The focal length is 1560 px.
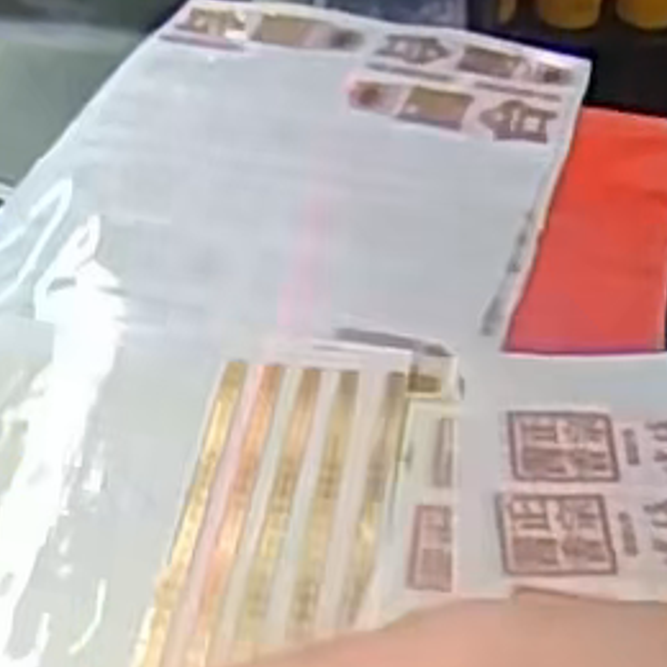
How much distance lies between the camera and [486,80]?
0.681m

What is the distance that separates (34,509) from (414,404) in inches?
4.74

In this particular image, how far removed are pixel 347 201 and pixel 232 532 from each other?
0.186 m

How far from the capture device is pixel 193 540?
443 mm

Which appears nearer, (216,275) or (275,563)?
(275,563)

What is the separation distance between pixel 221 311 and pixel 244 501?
0.320 feet

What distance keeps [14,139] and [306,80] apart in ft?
0.558

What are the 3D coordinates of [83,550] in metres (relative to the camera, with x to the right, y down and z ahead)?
(-0.069, 0.060, 0.436)

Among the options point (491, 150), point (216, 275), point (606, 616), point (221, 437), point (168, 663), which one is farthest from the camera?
point (491, 150)

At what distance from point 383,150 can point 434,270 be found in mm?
85

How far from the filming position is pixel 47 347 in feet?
1.662

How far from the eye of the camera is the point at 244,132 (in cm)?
63.3

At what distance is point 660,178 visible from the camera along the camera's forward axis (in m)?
0.621

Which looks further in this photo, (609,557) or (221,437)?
(221,437)

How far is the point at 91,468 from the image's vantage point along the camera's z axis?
0.461 metres

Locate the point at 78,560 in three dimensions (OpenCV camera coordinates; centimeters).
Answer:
(-7.0, 6.3, 43.3)

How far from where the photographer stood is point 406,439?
18.63 inches

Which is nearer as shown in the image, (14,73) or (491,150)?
(491,150)

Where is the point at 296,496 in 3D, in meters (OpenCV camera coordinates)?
(-0.011, 0.047, 0.457)

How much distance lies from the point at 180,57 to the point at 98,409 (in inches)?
10.13

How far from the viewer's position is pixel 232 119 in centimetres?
64.2

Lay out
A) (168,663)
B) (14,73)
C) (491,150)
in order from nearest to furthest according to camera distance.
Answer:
(168,663)
(491,150)
(14,73)

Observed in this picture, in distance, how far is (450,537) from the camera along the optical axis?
1.439 ft
